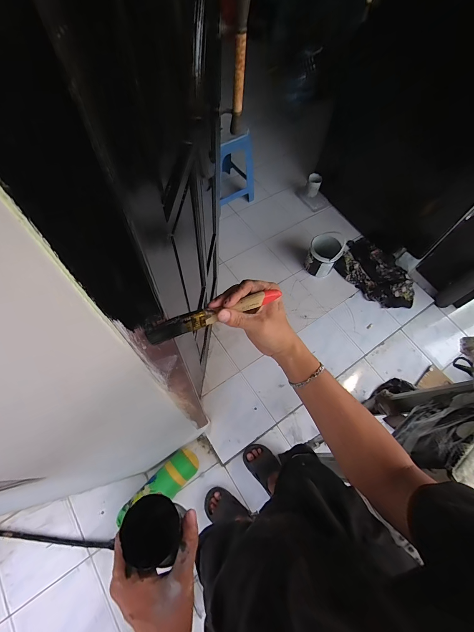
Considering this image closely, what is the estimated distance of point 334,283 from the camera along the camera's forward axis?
5.671 feet

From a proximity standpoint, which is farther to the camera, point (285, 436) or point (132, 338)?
point (285, 436)

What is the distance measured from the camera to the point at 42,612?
3.500 feet

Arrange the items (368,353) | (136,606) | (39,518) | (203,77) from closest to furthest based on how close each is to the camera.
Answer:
(136,606), (203,77), (39,518), (368,353)

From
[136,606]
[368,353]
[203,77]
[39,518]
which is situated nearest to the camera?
[136,606]

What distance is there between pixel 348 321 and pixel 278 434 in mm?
716

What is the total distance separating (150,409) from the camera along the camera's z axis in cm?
128.8

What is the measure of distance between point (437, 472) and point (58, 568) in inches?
55.41

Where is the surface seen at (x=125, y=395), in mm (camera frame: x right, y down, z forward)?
(-480, 345, 1261)

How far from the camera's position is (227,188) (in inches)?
78.85

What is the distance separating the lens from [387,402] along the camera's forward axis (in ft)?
3.803

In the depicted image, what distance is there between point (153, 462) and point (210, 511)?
317mm

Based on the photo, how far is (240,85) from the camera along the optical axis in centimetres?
77.6

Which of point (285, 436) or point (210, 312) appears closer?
point (210, 312)

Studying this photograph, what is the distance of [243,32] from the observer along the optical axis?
67.1cm

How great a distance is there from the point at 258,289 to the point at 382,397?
3.423ft

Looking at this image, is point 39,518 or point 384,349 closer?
point 39,518

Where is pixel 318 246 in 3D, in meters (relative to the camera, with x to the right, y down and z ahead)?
(0.461, -0.390, 1.641)

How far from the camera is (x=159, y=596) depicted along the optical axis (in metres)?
0.284

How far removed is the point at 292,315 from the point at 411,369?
64.9cm

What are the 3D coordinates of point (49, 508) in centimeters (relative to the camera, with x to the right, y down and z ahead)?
(-77.5, 79.4, 120.8)

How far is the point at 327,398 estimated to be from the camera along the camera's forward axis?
1.269ft

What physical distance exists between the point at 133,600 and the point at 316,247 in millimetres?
1610
